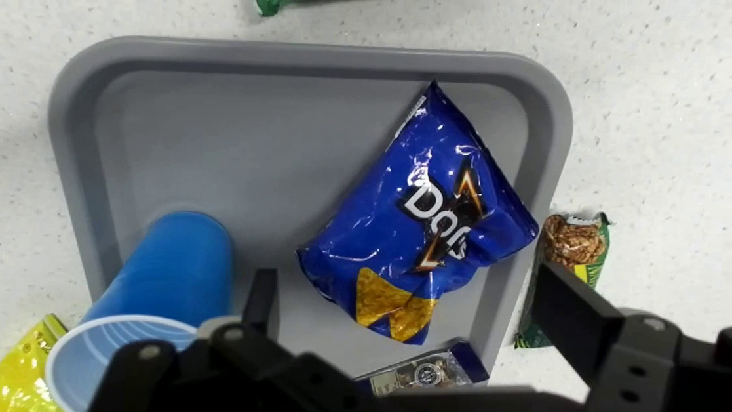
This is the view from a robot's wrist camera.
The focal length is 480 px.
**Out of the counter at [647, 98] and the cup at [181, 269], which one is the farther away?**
counter

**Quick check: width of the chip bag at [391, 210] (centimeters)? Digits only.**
13.0

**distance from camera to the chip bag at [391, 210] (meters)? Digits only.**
0.276

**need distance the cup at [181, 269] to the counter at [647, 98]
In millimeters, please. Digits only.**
294

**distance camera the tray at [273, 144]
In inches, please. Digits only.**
11.7

